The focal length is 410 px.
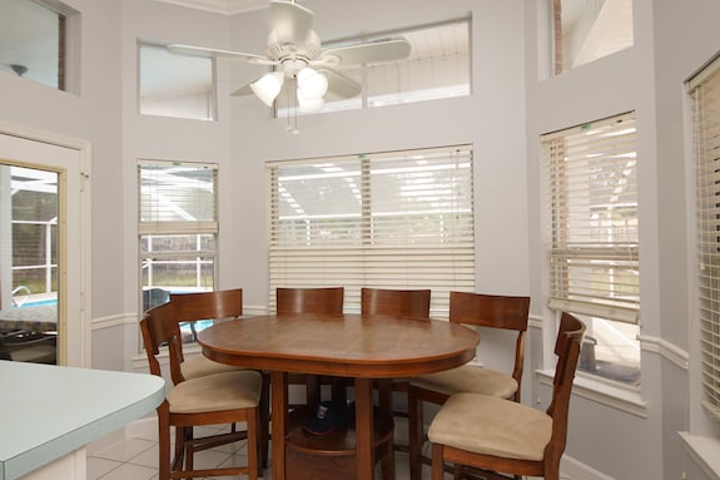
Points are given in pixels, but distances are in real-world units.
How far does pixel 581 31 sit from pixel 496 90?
60cm

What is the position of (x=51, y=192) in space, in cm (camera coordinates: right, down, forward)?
(-207, -32, 274)

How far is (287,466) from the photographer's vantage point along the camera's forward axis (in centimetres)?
220

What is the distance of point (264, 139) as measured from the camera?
11.4 ft

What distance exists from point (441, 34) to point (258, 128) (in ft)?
5.48

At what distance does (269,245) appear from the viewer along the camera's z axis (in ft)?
11.5

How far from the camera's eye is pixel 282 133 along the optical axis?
3458 mm

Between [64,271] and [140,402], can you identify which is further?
[64,271]

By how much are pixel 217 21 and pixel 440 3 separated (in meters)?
1.90

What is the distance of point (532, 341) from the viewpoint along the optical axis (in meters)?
2.82

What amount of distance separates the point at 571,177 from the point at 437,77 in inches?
51.1

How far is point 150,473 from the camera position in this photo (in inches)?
104

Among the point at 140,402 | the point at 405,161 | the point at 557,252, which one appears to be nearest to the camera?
the point at 140,402

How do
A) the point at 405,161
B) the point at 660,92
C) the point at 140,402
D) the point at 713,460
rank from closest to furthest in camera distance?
1. the point at 140,402
2. the point at 713,460
3. the point at 660,92
4. the point at 405,161

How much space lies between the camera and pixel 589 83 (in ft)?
7.89

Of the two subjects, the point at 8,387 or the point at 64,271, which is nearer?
the point at 8,387

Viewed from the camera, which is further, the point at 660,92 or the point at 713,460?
the point at 660,92

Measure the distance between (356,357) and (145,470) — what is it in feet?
6.23

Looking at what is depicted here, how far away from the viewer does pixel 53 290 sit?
9.01 feet

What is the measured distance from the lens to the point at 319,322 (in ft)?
8.70

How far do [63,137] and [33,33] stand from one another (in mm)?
721

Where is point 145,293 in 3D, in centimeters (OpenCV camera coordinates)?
(-175, 44, 335)

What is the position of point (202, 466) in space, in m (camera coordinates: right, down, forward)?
(-1.06, 1.52, 2.75)
